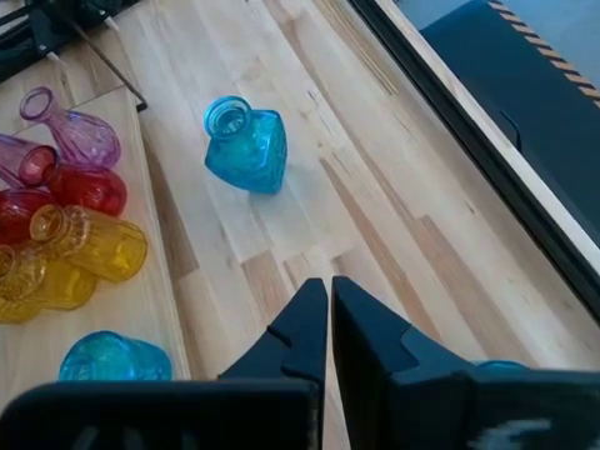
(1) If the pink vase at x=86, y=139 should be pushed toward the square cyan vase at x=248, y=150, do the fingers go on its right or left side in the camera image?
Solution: left
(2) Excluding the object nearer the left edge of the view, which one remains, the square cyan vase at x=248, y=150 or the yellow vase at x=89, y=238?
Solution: the square cyan vase
